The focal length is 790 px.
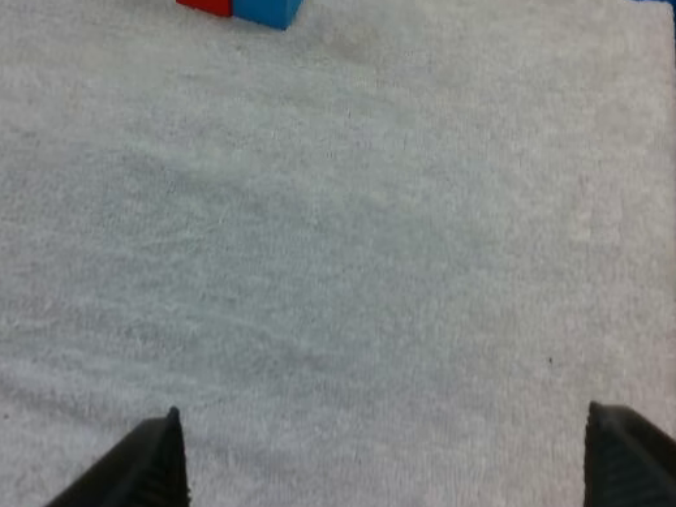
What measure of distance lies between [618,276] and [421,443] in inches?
6.28

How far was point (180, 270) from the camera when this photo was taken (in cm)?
43.7

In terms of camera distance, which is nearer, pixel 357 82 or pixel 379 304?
pixel 379 304

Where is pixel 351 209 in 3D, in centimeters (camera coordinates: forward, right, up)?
(47.0, 0.8, 2.6)

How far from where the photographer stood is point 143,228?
0.450 metres

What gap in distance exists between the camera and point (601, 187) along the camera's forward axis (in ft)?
1.631

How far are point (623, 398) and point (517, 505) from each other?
85 mm

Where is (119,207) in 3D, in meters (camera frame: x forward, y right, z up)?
(0.456, -0.125, 0.026)

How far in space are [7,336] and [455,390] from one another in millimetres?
230

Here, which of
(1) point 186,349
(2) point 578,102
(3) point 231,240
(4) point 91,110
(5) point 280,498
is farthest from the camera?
(2) point 578,102

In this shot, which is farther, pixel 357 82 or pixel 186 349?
pixel 357 82

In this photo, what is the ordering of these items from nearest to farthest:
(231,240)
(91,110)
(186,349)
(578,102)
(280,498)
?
(280,498), (186,349), (231,240), (91,110), (578,102)

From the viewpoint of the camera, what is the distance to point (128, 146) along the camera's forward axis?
481 mm

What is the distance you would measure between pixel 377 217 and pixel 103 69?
0.205 metres

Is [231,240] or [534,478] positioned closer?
[534,478]

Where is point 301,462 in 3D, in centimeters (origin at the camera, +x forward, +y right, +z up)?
(38.5, -1.8, -10.1)

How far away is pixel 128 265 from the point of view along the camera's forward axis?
0.436 m

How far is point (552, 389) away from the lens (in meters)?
0.418

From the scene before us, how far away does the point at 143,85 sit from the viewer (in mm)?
510

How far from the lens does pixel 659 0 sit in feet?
1.992

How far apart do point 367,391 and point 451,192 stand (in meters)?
0.143

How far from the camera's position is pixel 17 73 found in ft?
1.661

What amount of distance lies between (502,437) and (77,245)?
24.9 centimetres
